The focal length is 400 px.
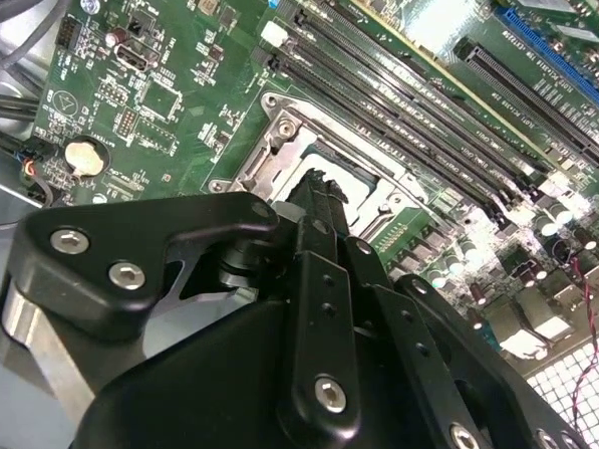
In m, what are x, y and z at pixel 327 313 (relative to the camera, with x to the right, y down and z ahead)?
(0.006, 0.019, 0.084)

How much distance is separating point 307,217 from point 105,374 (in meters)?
0.074

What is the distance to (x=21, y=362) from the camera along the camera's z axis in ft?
0.245

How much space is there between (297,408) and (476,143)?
6.76 inches

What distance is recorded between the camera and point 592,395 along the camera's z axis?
0.679ft

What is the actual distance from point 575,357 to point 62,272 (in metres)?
0.257

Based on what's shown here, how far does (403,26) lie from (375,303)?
0.129m

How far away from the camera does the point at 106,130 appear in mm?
200

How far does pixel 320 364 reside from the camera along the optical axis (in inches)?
2.68

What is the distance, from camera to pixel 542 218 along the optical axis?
0.714ft

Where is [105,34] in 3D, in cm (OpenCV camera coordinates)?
(-8.7, -8.5, 17.4)

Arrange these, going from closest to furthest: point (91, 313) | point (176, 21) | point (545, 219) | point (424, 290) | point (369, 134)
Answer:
point (91, 313), point (424, 290), point (176, 21), point (369, 134), point (545, 219)

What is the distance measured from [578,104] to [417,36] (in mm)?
83

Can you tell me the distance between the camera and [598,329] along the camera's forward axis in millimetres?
217

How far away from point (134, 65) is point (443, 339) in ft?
0.529

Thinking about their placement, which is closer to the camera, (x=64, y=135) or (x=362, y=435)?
(x=362, y=435)

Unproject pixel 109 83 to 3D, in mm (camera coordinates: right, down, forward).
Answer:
(-91, -67, 187)

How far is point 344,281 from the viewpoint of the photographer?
3.73 inches

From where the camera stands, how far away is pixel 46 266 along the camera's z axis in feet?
0.208

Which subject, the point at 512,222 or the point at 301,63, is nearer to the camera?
the point at 301,63

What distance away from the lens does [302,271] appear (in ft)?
0.298

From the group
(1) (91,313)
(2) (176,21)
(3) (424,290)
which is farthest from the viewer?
(2) (176,21)

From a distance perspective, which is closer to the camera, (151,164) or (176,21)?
(176,21)
